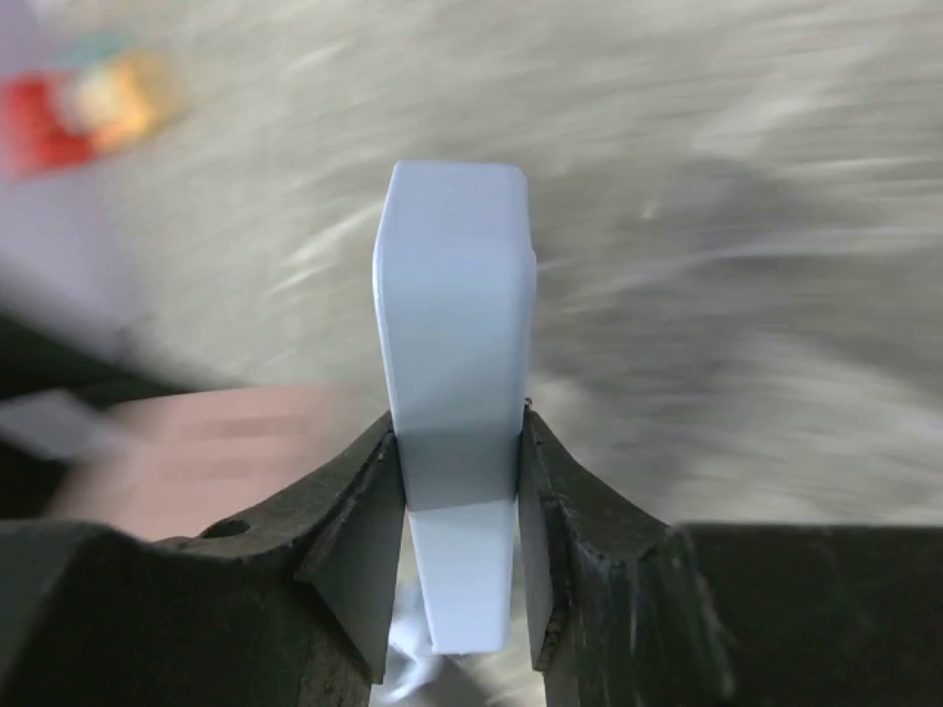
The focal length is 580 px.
[INFO] the white plug at (453, 254) width across: 27 mm
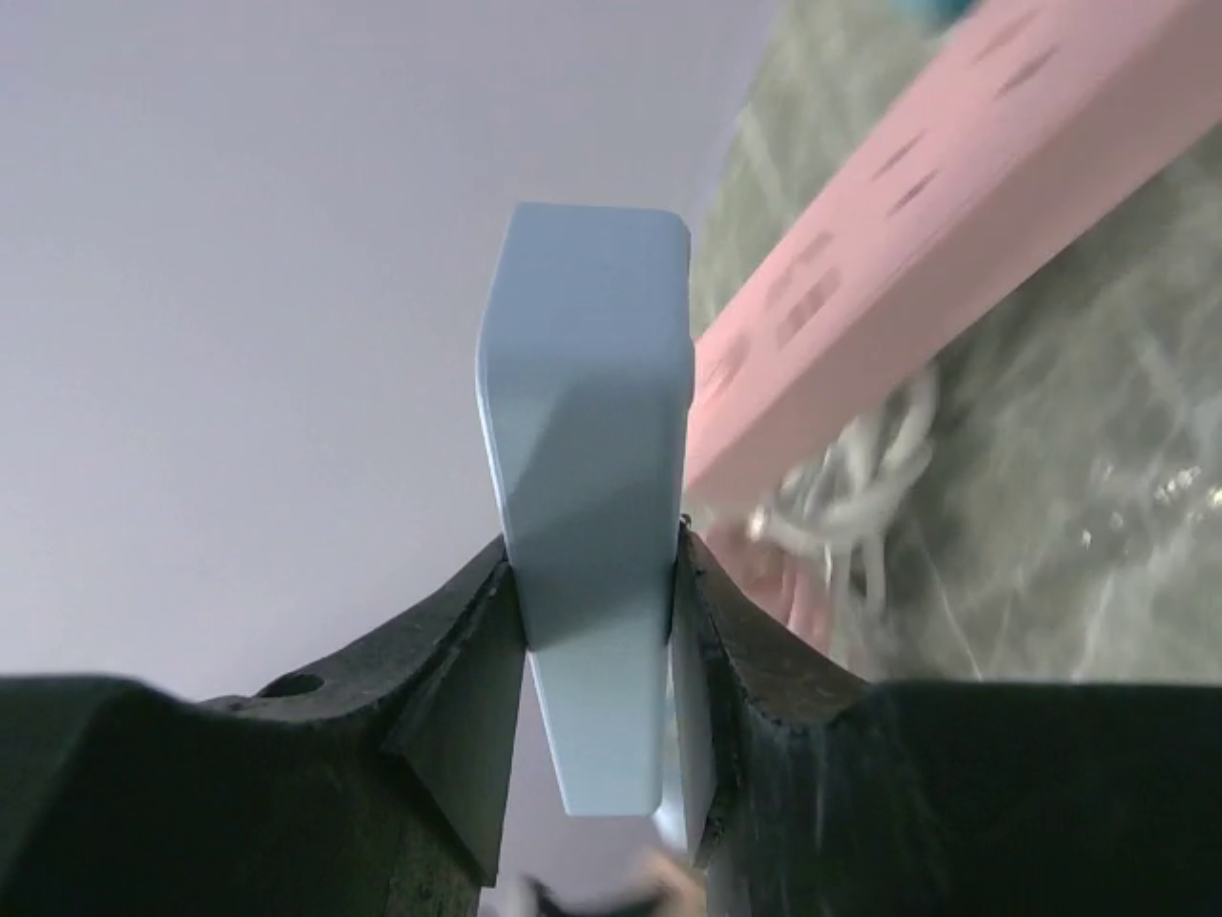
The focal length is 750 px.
[INFO] the light blue power strip at (587, 363) width across: 27 mm
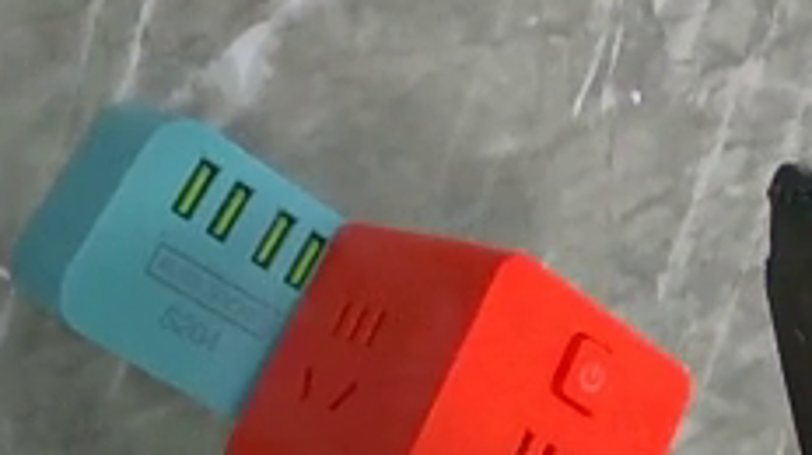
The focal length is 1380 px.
[INFO] the teal power strip at (169, 246) width across: 56 mm
